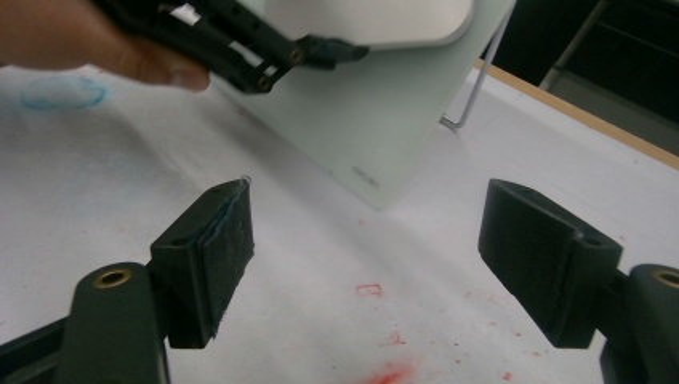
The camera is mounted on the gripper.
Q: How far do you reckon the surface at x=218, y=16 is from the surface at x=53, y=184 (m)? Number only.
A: 0.132
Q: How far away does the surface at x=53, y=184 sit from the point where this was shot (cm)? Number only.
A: 19.0
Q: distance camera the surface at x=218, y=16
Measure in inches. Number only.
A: 6.2
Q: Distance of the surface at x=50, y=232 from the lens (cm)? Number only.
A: 17.1
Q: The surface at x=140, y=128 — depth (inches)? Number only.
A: 9.3
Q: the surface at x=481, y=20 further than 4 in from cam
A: yep
